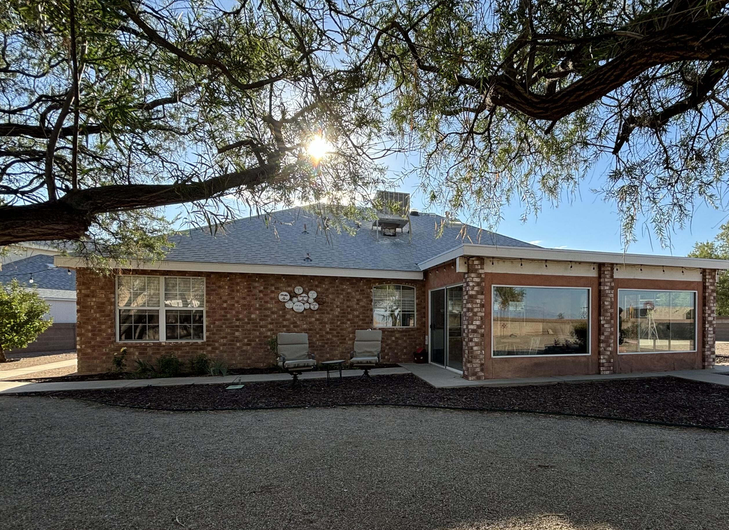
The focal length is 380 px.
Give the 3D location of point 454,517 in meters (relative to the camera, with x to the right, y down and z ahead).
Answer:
(0.72, 2.01, 2.99)

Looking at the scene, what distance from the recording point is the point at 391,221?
14.3 m

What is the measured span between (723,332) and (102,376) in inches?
1297

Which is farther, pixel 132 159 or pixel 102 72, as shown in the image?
pixel 132 159

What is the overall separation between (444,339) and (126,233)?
7.91m

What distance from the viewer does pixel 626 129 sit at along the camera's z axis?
410cm

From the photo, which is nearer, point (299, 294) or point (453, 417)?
point (453, 417)

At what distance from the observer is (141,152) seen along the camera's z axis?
5.08 meters

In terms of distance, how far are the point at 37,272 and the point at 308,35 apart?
80.1 ft

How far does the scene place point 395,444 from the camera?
4726mm

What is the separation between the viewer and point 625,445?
4.57 meters

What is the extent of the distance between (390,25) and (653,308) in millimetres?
10562

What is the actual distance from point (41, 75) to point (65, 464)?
470 cm

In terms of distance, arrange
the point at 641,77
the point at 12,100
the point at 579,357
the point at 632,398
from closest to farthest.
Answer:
the point at 641,77 < the point at 12,100 < the point at 632,398 < the point at 579,357

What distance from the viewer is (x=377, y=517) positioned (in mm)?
3020

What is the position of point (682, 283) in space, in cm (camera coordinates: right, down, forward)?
(883, 51, 1019)

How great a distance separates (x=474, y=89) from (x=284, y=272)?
26.9ft

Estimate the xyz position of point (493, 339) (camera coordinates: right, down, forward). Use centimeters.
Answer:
(306, 174, 885)

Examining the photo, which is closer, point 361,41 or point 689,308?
point 361,41

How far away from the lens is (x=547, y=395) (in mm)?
7281

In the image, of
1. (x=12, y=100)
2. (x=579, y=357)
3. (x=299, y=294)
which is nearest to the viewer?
(x=12, y=100)

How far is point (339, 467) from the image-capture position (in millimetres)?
4039

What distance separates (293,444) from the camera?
15.8 ft
